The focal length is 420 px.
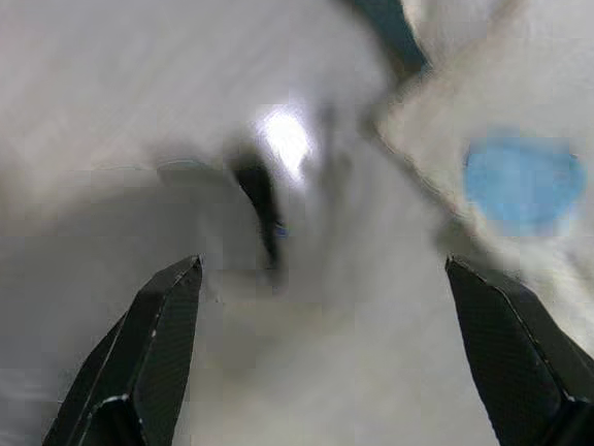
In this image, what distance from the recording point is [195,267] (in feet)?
0.320

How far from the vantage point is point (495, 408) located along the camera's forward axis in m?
0.085

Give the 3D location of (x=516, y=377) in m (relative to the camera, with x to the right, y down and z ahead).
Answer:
(0.041, 0.029, 0.079)

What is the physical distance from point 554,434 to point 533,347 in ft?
0.045

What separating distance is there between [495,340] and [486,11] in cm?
21.2

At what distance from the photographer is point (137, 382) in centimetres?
7.0

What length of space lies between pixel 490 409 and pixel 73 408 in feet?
0.263

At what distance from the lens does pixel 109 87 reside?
1.790 ft

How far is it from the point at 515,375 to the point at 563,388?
0.49 inches

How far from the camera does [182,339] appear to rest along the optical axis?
0.310ft

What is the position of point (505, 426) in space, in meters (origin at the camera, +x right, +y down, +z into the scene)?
(0.040, 0.039, 0.081)

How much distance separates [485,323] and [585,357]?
2.0cm

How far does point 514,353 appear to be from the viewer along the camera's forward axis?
0.259ft

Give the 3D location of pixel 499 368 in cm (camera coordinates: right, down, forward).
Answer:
(4.1, 2.9, 8.5)

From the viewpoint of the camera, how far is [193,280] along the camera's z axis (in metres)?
0.099

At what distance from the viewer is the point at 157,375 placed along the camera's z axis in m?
0.077

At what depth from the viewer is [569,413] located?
0.220ft
